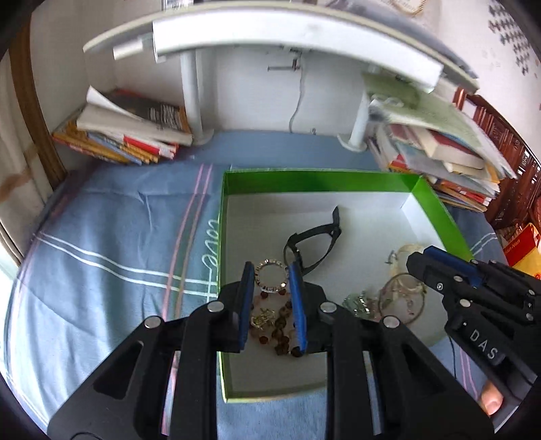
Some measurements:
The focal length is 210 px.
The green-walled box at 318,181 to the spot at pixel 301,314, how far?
18.2 cm

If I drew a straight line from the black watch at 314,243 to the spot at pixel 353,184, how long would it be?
8.9 cm

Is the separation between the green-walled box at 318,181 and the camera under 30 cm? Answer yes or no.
yes

